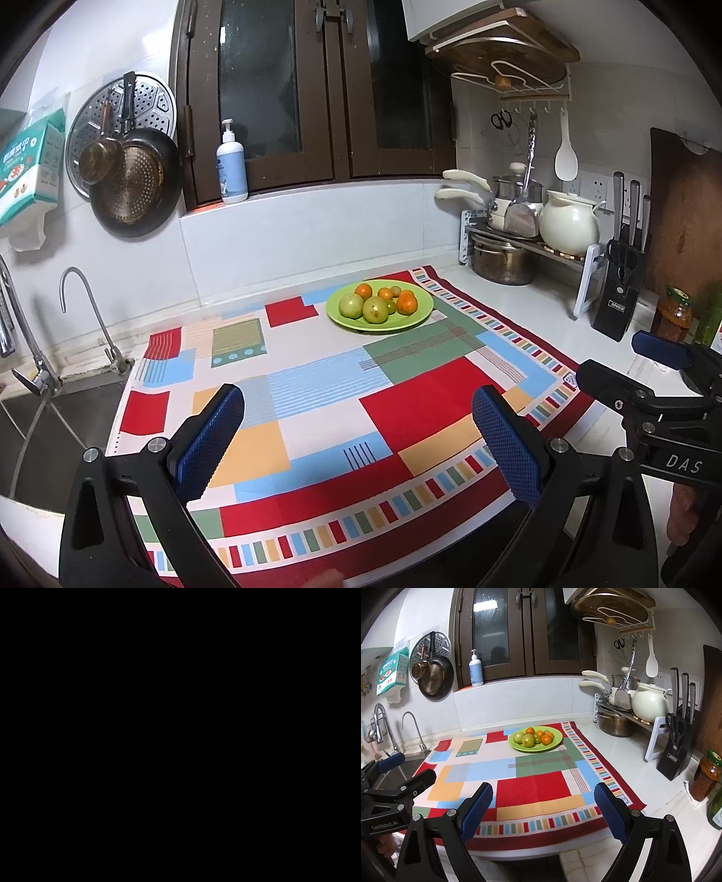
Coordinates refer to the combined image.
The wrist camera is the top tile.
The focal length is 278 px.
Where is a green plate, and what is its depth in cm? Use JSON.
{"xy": [417, 312], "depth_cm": 53.2}
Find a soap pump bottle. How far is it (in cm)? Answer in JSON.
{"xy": [232, 167], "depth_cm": 47.9}
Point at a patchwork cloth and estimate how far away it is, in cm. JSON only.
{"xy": [317, 397], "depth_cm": 37.0}
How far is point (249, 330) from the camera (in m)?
0.540
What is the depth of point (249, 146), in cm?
53.0
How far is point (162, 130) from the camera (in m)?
0.369
